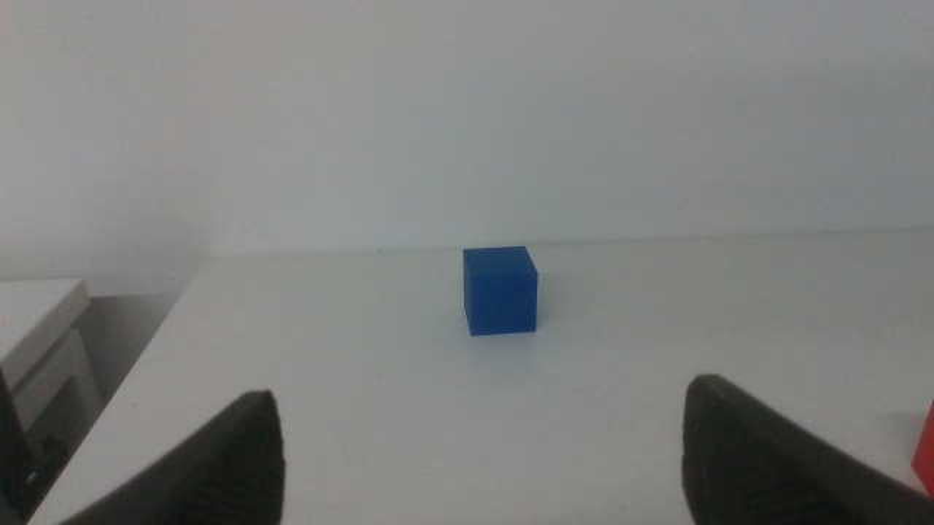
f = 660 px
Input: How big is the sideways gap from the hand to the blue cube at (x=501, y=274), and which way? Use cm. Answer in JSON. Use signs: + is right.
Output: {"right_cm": 2.1}
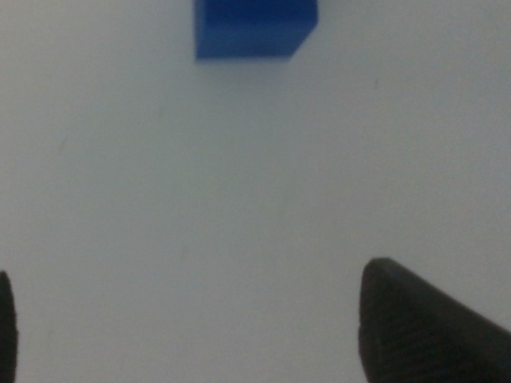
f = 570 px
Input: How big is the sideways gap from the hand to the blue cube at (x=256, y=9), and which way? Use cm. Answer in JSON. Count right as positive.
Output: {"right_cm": 3.1}
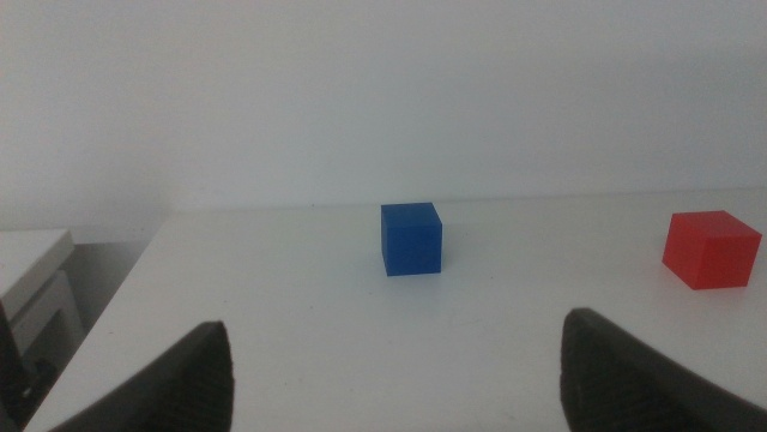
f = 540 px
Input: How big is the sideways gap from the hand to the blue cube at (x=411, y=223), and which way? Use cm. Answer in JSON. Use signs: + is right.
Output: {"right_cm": 2.2}
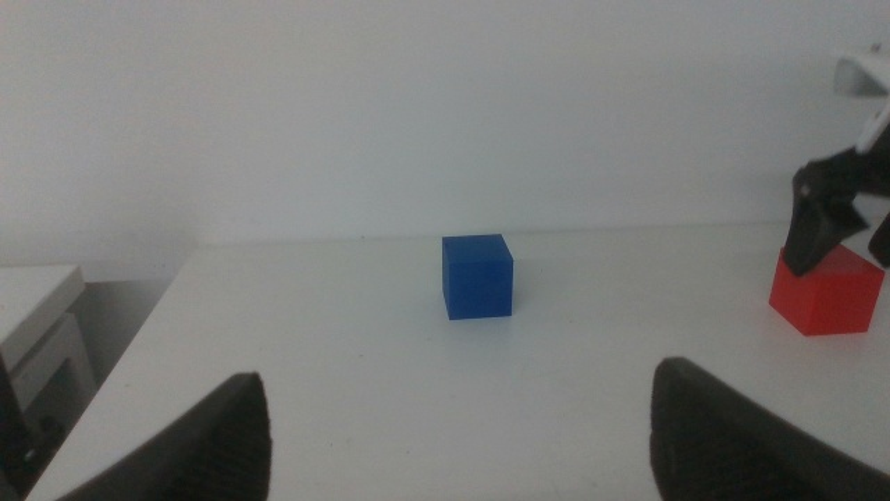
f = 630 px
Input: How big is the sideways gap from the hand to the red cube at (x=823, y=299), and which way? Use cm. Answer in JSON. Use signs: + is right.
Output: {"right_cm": 26.9}
